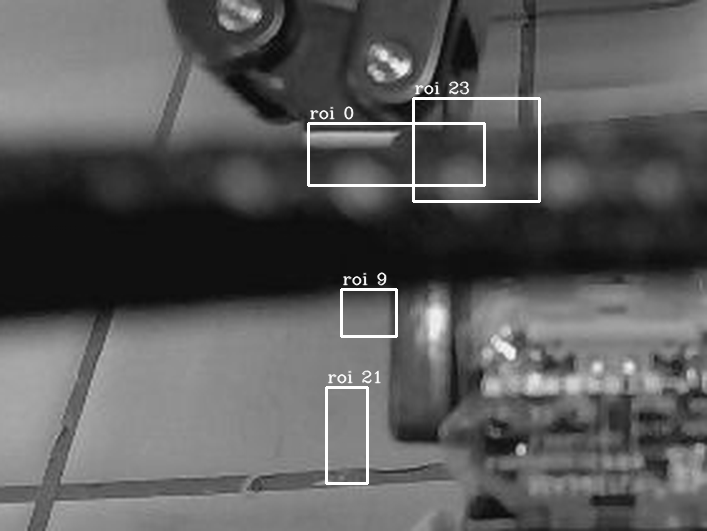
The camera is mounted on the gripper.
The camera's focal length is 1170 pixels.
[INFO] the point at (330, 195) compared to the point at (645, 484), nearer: The point at (330, 195)
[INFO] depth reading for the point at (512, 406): 19.7 cm
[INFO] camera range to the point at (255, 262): 14.7 cm
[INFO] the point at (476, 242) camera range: 15.0 cm
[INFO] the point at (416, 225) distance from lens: 14.9 cm
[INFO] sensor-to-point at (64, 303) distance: 14.5 cm
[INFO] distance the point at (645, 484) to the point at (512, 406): 2.7 cm
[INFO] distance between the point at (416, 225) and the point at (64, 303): 4.3 cm
